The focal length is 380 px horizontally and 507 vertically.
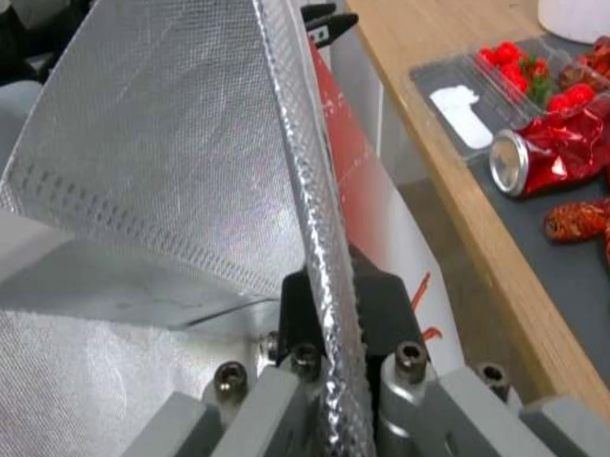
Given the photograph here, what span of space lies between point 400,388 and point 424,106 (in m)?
0.50

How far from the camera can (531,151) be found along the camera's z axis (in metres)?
0.38

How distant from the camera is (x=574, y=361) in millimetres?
285

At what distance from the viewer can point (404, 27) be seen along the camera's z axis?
72.1cm

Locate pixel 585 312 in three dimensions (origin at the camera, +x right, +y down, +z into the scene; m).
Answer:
(0.229, 0.052, 0.309)

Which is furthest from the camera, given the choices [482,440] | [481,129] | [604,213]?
[481,129]

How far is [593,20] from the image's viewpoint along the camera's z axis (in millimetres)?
560

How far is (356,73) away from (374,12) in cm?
66.8

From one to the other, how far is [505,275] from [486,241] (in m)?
0.04

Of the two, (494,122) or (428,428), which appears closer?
(428,428)

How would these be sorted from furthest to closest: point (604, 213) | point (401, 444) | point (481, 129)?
point (481, 129), point (604, 213), point (401, 444)

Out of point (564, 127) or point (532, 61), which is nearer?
point (564, 127)

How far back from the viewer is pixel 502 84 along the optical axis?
1.682ft

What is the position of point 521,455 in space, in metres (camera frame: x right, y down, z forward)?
(0.037, 0.029, 0.064)

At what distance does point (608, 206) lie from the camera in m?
0.36

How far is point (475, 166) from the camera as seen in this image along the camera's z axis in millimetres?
445

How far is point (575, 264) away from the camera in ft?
1.11

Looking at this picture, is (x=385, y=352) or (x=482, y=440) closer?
(x=482, y=440)

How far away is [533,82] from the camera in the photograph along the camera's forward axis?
19.58 inches

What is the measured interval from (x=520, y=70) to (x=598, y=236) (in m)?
0.23

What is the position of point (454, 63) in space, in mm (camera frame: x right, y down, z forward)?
(228, -187, 588)

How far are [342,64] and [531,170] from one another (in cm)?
110.7

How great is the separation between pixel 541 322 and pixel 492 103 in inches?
10.77
